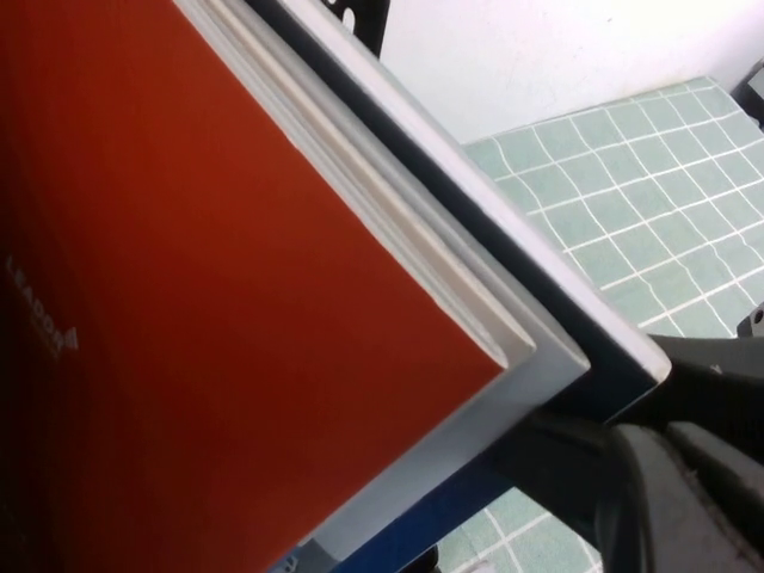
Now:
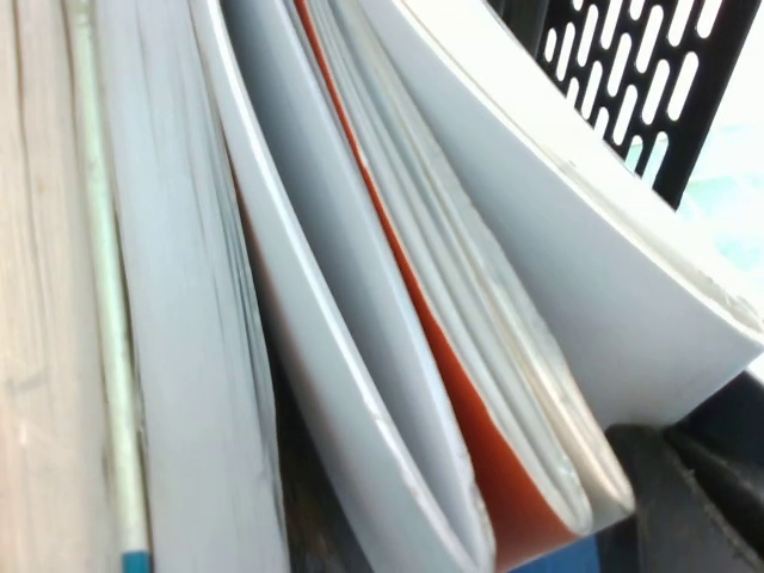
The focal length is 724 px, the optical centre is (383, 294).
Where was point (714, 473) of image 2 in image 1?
on the gripper
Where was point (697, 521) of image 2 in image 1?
on the gripper
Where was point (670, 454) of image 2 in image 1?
on the gripper
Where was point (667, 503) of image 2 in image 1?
on the gripper
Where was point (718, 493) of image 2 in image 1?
on the gripper
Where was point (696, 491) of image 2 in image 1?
on the gripper
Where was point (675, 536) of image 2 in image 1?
on the gripper
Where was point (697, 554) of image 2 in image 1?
on the gripper
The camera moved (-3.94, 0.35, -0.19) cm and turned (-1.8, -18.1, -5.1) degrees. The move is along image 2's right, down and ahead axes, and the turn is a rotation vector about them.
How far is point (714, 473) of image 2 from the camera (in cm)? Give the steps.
Match in image 1: it moves with the camera, so can't triangulate
Depth ≈ 9.7 cm
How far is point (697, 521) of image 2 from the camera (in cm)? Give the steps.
Match in image 1: it moves with the camera, so can't triangulate
Depth ≈ 8.3 cm
